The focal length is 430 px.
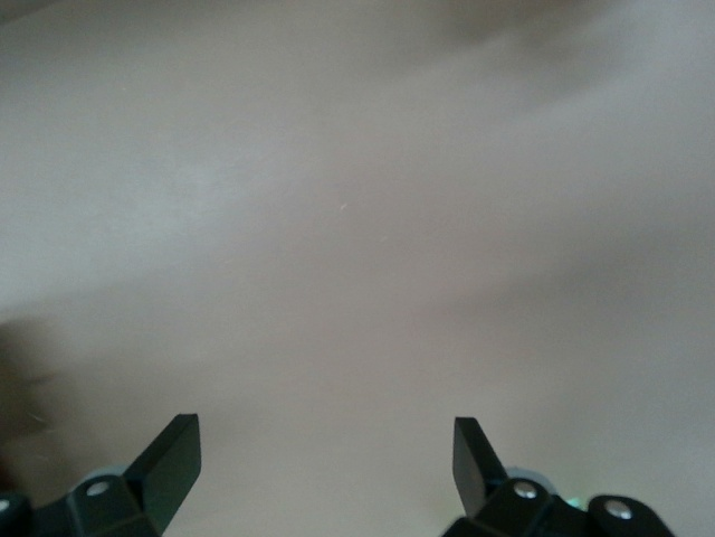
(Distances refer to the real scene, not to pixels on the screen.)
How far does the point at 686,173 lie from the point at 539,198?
190 mm

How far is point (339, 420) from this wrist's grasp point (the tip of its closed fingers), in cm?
49.6

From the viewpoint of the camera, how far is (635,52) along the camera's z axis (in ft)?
1.72

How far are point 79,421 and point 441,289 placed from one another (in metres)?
0.57

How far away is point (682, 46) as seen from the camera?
20.59 inches

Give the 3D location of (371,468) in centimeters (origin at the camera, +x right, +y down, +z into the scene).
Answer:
(1.7, 29.7, 64.7)

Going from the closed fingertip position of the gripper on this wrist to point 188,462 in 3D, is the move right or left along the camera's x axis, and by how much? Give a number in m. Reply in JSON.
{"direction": "left", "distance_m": 0.047}

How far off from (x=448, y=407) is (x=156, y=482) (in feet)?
1.83

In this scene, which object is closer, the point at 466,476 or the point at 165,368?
the point at 466,476

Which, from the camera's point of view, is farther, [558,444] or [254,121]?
[558,444]

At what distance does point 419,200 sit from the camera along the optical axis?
22.35 inches

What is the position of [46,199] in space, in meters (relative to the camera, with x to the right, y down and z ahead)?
(-0.426, -0.096, 0.581)

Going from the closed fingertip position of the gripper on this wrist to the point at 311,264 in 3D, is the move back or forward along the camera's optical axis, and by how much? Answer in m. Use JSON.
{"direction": "forward", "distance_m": 0.424}

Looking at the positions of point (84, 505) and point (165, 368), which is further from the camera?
point (165, 368)

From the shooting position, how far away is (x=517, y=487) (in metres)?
0.11

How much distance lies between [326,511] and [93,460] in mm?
367

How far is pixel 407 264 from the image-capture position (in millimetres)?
585

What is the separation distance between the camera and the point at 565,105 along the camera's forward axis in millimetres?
540

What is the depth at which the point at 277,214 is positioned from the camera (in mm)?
576

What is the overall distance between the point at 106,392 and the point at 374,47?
611mm

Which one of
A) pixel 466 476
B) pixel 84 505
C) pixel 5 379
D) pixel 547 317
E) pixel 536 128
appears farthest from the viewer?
pixel 5 379

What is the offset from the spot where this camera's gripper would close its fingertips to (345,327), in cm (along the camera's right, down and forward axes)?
(-0.9, 2.0, 44.0)

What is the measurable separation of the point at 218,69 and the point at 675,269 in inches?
25.75

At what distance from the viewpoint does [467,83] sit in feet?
1.76

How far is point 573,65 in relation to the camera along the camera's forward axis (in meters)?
0.53

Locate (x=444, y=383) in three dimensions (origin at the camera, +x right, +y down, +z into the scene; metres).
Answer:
(0.120, 0.161, 0.617)

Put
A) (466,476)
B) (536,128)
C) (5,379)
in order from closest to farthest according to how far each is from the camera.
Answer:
(466,476), (536,128), (5,379)
